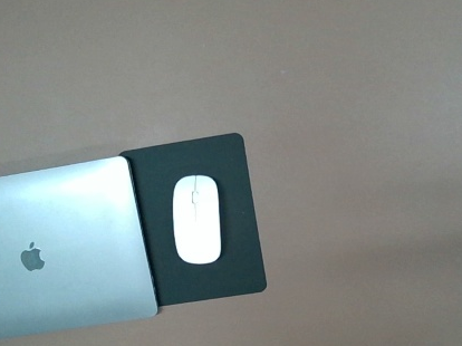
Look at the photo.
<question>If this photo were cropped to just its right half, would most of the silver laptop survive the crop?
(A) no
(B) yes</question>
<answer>(A) no</answer>
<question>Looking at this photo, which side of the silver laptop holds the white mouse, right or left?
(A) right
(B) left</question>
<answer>(A) right</answer>
